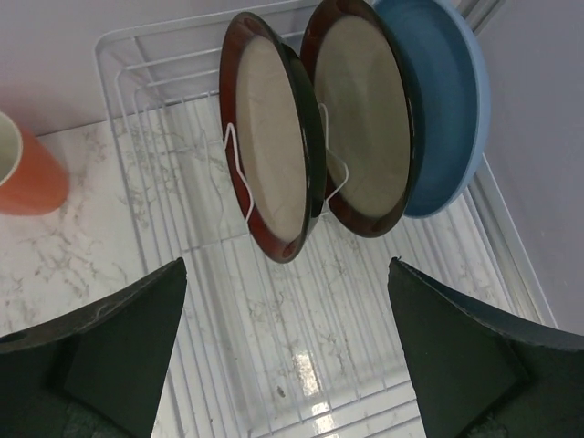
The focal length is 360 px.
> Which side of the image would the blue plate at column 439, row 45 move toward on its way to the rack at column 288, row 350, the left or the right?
left
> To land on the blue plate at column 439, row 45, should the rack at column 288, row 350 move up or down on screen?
up
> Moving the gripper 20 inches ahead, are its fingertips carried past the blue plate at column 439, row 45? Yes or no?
Yes
